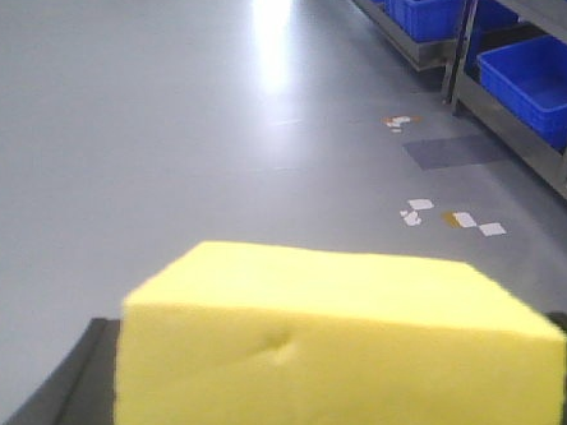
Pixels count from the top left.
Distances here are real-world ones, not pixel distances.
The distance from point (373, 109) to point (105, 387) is 228 cm.
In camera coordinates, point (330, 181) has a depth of 192 cm.
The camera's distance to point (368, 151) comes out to 206 cm.
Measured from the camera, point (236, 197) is 185 cm away.
